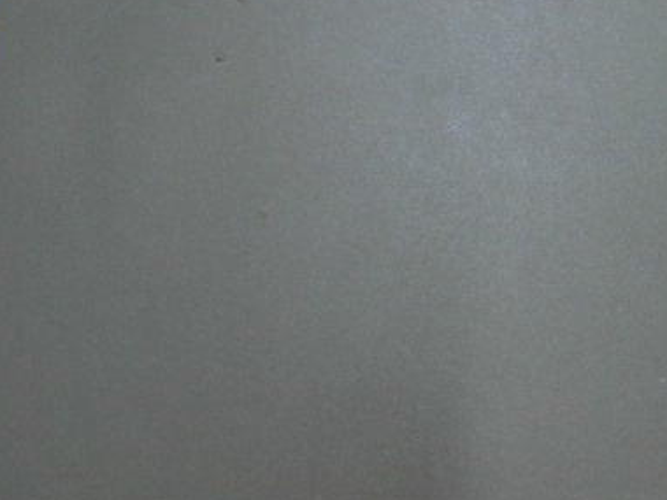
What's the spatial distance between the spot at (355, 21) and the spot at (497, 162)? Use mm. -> 62
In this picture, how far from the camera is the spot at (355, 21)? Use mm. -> 253
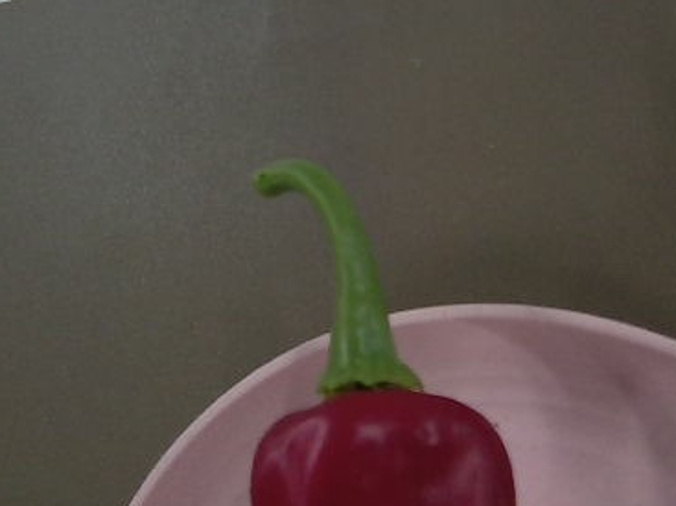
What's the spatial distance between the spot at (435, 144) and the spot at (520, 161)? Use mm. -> 24
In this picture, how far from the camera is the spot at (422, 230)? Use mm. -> 224
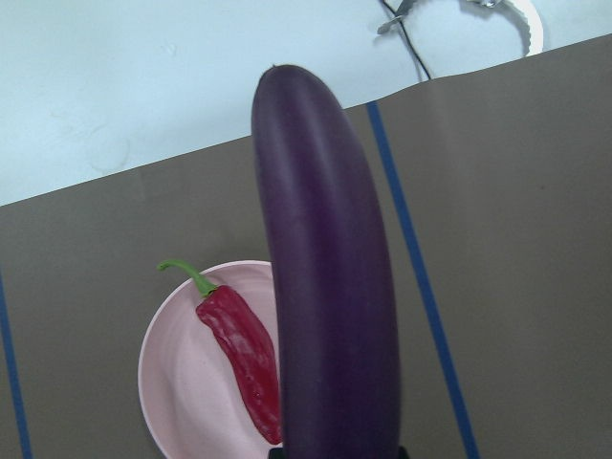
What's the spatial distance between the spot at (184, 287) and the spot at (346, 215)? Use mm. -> 310
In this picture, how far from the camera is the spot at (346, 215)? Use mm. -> 119
